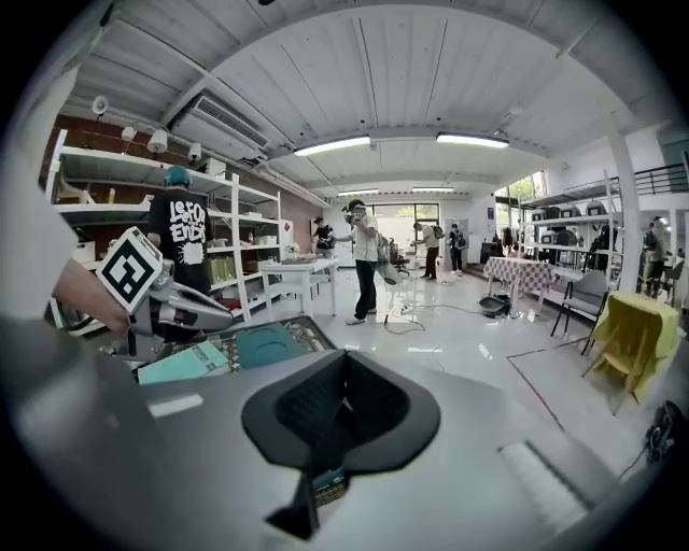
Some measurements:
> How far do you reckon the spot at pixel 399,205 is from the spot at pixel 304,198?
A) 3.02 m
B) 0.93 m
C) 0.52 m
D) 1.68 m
A
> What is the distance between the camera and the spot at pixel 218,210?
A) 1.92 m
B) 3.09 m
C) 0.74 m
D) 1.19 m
A
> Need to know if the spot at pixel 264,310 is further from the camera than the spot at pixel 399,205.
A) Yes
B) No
B
